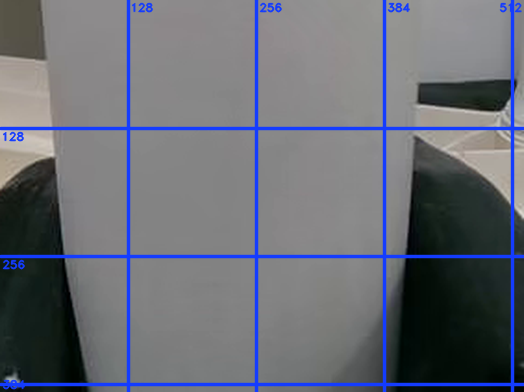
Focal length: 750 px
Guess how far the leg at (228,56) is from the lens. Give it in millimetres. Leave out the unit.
57

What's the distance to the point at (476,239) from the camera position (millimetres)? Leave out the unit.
67

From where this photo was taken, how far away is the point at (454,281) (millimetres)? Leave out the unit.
64

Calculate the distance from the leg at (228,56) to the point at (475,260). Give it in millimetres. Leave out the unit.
27

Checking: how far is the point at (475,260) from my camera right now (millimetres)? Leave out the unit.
65

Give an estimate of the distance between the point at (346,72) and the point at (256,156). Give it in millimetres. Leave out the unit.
10

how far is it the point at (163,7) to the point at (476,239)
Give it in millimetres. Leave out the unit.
33

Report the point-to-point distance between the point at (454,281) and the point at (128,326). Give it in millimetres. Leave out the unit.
27

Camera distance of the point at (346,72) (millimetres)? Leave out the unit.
60

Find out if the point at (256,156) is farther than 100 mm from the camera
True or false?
False

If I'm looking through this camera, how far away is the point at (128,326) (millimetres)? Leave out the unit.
64

